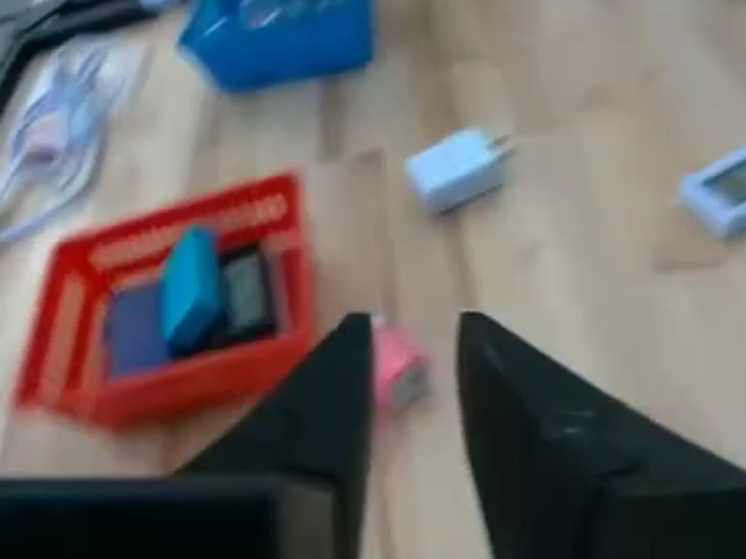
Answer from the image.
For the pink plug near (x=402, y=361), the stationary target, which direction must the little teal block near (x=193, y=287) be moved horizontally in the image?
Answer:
Right
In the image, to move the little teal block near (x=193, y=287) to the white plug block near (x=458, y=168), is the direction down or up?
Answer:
Up
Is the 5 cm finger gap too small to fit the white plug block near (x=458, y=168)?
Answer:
No
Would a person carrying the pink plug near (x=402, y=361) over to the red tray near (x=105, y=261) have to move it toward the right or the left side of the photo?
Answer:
Left
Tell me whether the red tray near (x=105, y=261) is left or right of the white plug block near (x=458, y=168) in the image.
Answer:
Left
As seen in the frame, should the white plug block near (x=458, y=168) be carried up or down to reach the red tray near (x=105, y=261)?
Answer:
Down
